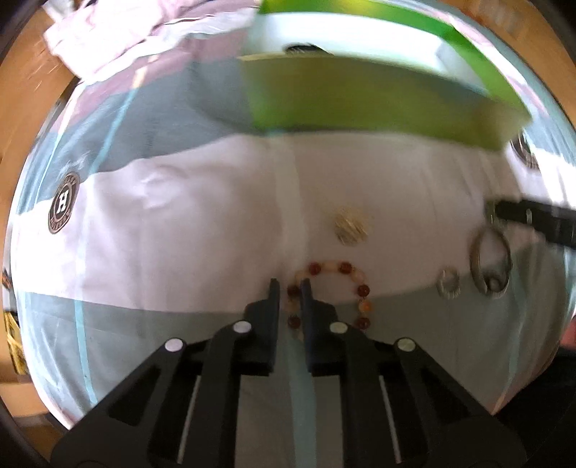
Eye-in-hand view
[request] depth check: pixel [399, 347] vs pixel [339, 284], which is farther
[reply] Pixel [339, 284].
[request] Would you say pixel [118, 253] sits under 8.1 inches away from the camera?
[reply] Yes.
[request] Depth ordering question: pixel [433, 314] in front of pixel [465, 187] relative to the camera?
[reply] Yes.
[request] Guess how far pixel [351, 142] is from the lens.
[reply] 6 inches.
